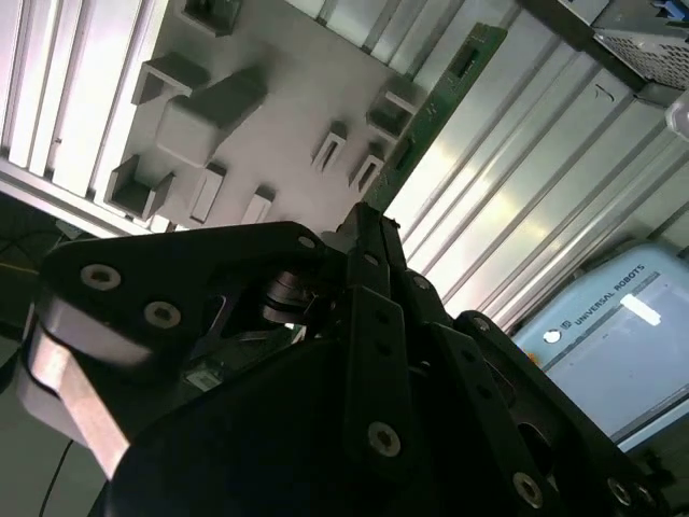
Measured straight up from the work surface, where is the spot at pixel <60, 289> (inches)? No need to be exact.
12
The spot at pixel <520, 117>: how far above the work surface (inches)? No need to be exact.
0
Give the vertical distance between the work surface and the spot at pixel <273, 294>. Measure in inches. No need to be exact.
11
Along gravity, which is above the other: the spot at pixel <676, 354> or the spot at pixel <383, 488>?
spot at pixel <383, 488>
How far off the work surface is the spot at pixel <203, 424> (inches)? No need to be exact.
13
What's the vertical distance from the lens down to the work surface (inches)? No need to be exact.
14
